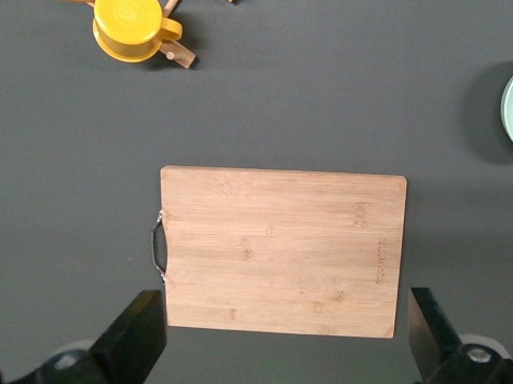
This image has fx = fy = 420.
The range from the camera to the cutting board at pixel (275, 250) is 0.579 m.
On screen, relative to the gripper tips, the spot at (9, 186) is higher.
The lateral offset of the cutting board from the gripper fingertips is 0.043 m to the left.
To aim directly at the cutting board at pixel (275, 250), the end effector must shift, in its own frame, down.
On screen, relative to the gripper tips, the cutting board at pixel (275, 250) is higher.
